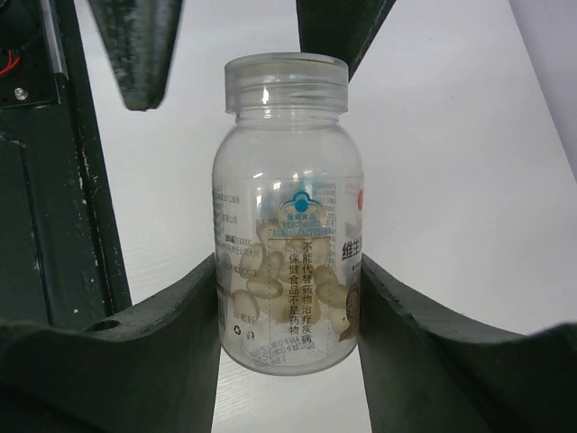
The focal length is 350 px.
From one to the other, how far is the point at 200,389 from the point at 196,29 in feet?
1.717

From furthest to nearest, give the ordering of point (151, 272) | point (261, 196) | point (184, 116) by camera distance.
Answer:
1. point (184, 116)
2. point (151, 272)
3. point (261, 196)

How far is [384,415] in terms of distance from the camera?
0.096 m

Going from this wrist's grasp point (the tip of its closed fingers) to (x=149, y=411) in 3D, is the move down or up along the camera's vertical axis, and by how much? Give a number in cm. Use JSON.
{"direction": "down", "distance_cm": 2.2}

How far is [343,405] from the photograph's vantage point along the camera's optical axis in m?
0.444

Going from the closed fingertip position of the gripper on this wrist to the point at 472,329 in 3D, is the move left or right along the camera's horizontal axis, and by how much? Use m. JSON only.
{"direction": "right", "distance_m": 0.037}

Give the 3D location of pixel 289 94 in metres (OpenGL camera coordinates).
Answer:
(-0.001, 0.036, -0.101)

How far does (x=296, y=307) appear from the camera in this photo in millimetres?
102

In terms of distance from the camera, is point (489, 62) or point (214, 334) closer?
point (214, 334)

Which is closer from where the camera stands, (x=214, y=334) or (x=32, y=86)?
(x=214, y=334)

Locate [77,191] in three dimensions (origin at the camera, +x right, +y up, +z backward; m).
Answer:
(-0.266, 0.033, -0.431)

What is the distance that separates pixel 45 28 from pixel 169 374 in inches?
21.74

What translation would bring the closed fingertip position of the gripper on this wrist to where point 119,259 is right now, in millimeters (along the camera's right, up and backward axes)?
(-213, -34, -285)

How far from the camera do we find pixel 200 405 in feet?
0.330

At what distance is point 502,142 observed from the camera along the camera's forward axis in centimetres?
55.8

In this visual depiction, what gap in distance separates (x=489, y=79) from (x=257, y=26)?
384mm

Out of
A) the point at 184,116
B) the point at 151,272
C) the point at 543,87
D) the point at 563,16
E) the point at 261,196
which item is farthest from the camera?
the point at 543,87

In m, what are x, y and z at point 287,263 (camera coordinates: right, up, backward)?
(-0.002, -0.013, -0.101)

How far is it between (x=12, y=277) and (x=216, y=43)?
0.396m

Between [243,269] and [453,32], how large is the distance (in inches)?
25.31

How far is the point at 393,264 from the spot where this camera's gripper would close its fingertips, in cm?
37.2

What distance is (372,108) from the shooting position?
20.83 inches

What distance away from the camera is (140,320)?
7.7 centimetres

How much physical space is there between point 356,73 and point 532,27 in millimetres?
317

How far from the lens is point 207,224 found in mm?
455

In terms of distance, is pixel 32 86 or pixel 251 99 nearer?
pixel 251 99

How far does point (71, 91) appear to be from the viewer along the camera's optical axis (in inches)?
18.06
